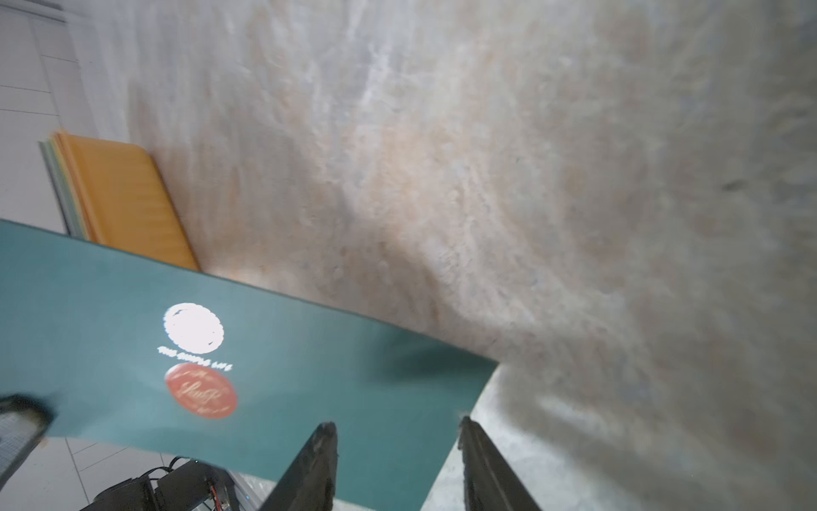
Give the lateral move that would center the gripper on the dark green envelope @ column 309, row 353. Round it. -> left: 0.04 metres
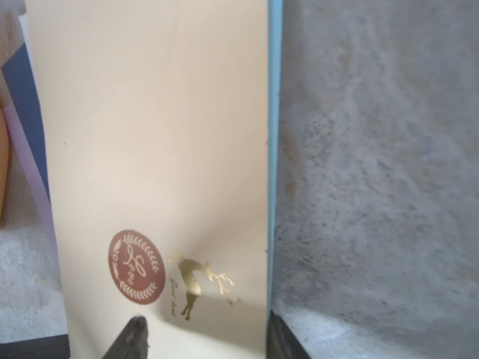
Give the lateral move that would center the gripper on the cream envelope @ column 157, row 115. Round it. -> left: 0.02 metres
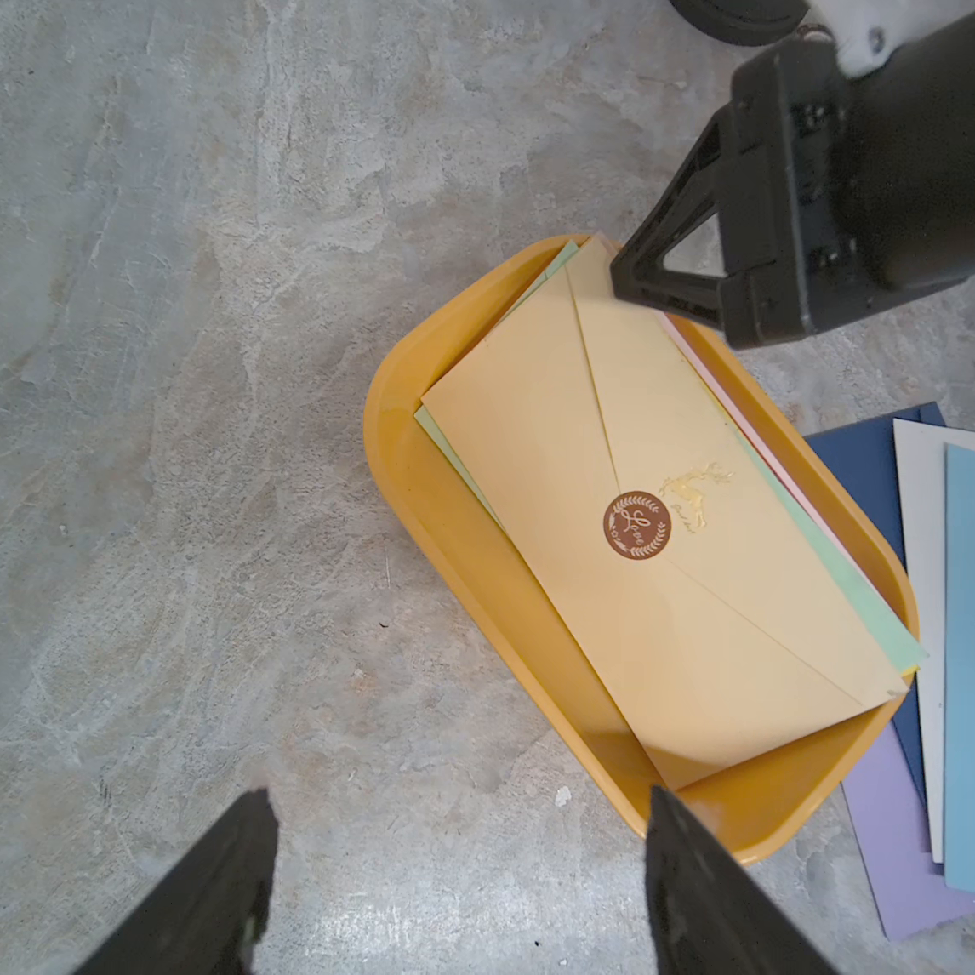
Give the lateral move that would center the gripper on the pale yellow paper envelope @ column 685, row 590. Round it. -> right: 0.10 metres
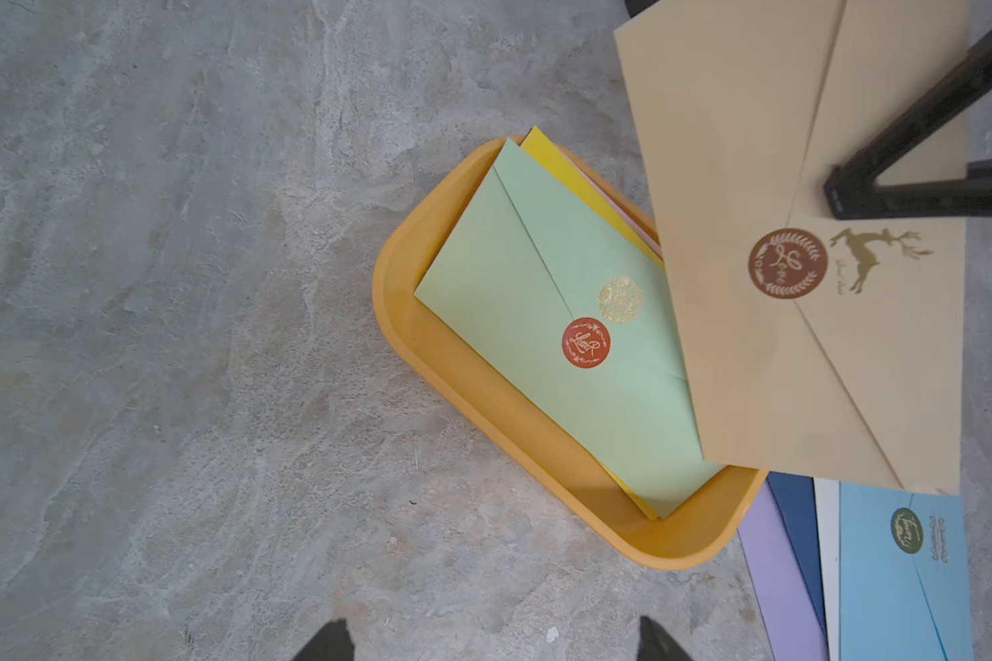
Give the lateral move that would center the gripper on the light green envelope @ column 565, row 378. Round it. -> right: 0.04 metres
